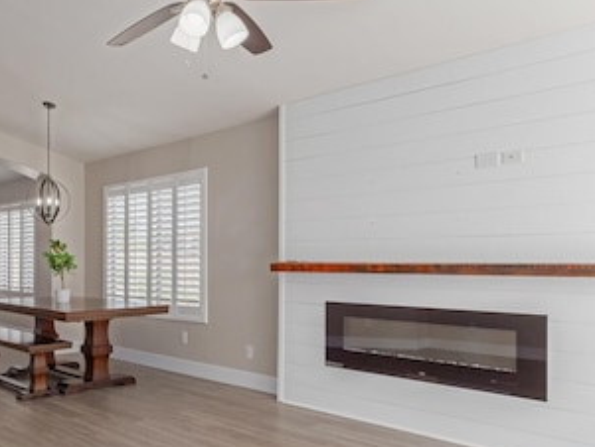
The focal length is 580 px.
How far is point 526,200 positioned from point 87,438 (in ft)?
11.0

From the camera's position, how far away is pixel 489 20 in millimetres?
3936

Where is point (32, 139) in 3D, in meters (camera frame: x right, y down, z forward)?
(-3.32, -1.06, 6.88)

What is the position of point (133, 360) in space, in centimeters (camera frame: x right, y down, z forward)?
(-202, 169, 681)

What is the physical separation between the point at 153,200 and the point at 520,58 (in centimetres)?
406

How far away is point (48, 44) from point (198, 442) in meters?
3.37

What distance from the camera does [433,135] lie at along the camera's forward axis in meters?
4.48

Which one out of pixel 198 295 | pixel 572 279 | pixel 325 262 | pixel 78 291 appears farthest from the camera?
pixel 78 291

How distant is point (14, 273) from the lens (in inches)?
348

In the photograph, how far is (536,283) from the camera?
4008mm

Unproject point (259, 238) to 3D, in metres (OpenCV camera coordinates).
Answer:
(-0.39, 0.15, 5.66)

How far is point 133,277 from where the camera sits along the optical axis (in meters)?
6.81

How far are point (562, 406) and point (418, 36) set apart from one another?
251 cm

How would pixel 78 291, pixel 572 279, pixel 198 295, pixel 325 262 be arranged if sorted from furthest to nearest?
1. pixel 78 291
2. pixel 198 295
3. pixel 325 262
4. pixel 572 279

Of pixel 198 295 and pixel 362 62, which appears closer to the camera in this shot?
pixel 362 62

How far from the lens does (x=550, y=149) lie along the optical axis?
13.2ft

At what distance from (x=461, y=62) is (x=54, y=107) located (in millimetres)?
3967

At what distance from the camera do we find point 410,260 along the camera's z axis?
14.8 feet

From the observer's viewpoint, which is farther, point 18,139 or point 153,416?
point 18,139

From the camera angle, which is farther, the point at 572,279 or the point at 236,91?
the point at 236,91

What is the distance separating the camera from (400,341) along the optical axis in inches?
177

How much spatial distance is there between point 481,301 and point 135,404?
2875mm

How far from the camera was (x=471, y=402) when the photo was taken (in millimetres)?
4196
